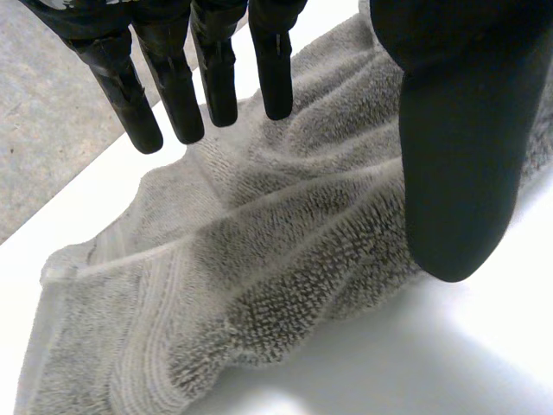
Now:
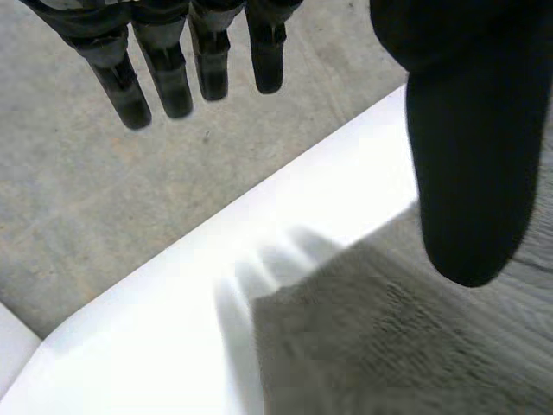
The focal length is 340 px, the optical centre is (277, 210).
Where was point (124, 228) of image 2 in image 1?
out of view
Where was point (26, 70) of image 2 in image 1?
out of view
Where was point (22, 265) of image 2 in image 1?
out of view
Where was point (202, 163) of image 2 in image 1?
[15, 170]
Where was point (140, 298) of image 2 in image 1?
out of view
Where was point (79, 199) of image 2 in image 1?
out of view
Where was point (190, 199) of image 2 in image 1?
[12, 201]
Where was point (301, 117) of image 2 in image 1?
[100, 117]
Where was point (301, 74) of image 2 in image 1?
[91, 82]
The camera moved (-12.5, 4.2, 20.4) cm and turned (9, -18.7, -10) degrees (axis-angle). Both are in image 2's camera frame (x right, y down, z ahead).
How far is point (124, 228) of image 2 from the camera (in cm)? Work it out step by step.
Match in image 1: out of view, so can't triangulate
Estimated depth ≈ 49.7 cm
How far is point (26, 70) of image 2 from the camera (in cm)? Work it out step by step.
Match in image 1: out of view, so can't triangulate
Estimated depth ≈ 42.9 cm
